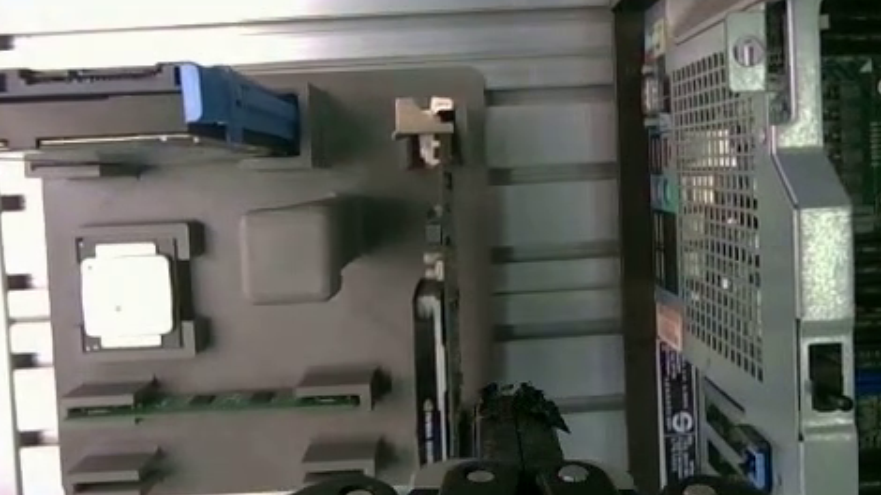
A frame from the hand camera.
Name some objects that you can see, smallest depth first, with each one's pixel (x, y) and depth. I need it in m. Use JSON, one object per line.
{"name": "green RAM stick", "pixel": [257, 400], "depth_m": 0.350}
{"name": "gray foam tray", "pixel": [368, 323], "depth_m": 0.368}

